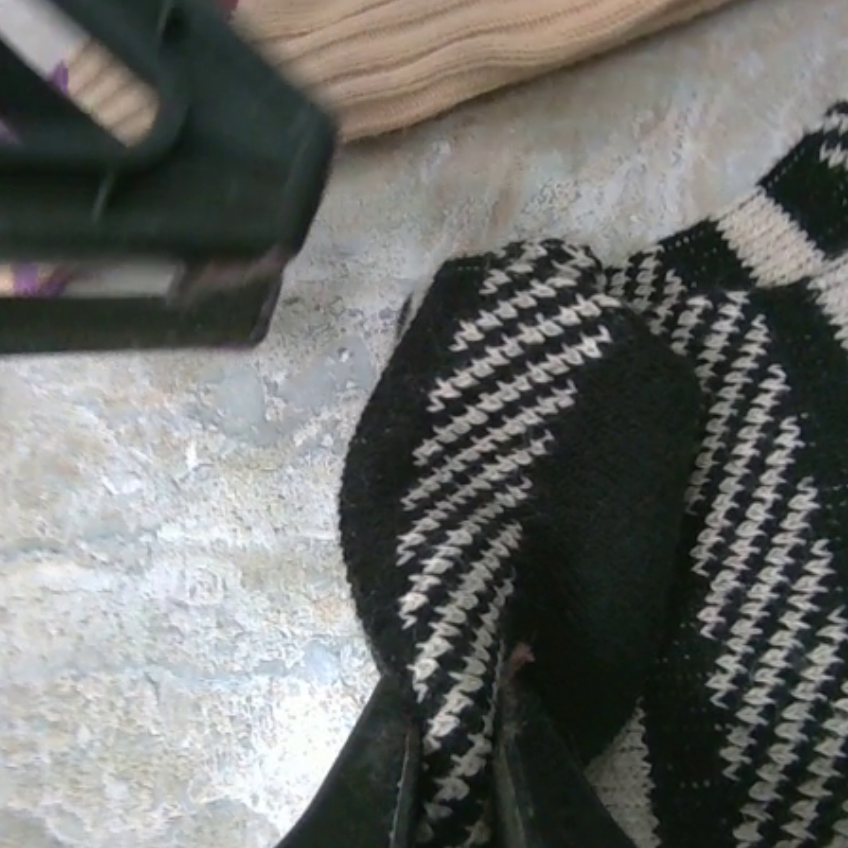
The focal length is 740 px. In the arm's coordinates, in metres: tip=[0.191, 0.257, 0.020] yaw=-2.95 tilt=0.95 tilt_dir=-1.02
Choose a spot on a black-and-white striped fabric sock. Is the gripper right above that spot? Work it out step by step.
Black-and-white striped fabric sock: at (735, 547)
Where the gripper would land: (501, 709)
Offset right in the image ≈ 0.037 m
Offset up in the image ≈ 0.017 m
Image right, in the arm's axes = (cos(yaw), sin(yaw)) = (cos(-2.95), sin(-2.95)) = (-0.982, -0.190)
Image up, in the arm's axes = (-sin(yaw), cos(yaw)) = (0.190, -0.982)
Move = offset right × image right + offset up × image up = 0.037 × (-0.982, -0.190) + 0.017 × (0.190, -0.982) = (-0.033, -0.024) m
New position = tip + move = (0.191, 0.257) + (-0.033, -0.024) = (0.158, 0.233) m
Distance to move = √((-0.033)² + (-0.024)²) = 0.041 m
Lined up (within 0.02 m)? 0.041 ≥ 0.02, so no
